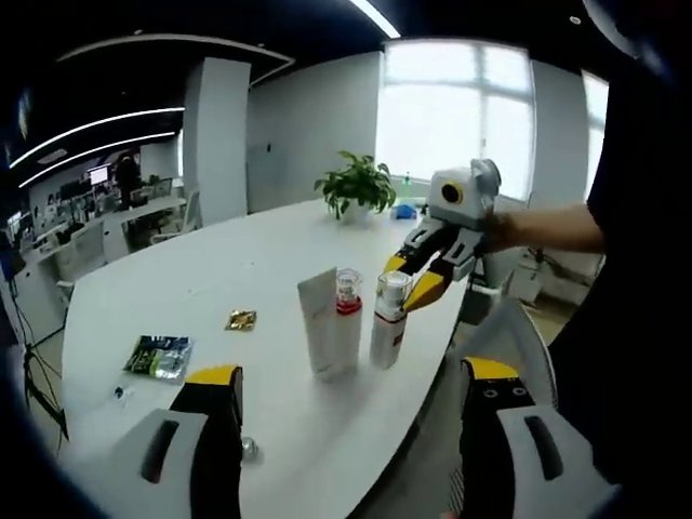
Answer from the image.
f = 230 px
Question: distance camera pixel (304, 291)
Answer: 0.25 m

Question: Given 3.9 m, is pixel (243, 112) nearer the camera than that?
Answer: yes

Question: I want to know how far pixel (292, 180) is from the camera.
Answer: 3.17 m

